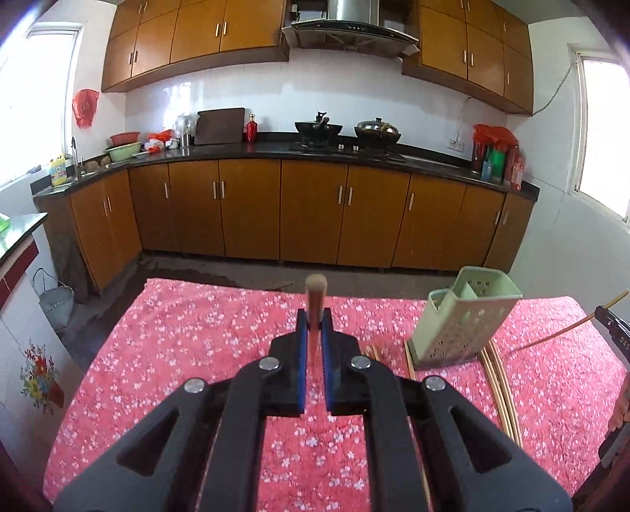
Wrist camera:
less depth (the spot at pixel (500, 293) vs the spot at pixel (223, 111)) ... spot at pixel (500, 293)
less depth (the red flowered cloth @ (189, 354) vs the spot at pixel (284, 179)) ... red flowered cloth @ (189, 354)
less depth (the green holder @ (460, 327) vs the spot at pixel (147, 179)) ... green holder @ (460, 327)
